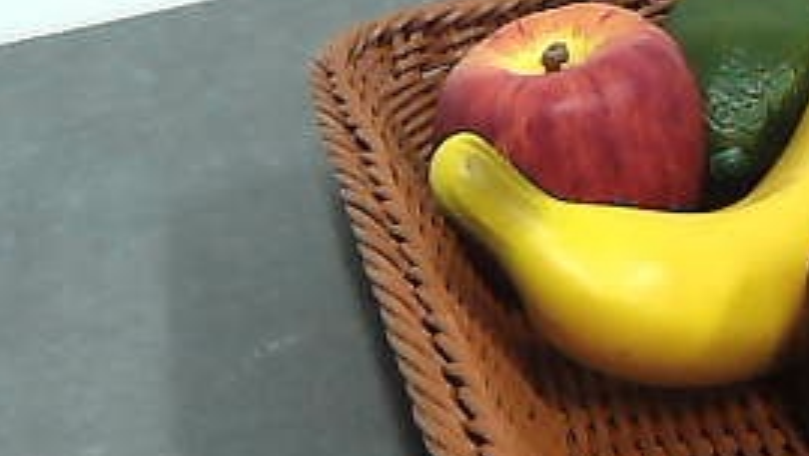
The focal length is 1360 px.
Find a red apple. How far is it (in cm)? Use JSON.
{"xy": [582, 91], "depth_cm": 33.2}
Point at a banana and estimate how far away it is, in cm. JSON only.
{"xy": [657, 298], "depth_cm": 29.5}
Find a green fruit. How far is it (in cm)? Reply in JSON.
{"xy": [756, 31], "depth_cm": 37.4}
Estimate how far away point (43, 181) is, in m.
0.55
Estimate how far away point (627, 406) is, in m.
0.33
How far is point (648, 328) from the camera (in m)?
0.30
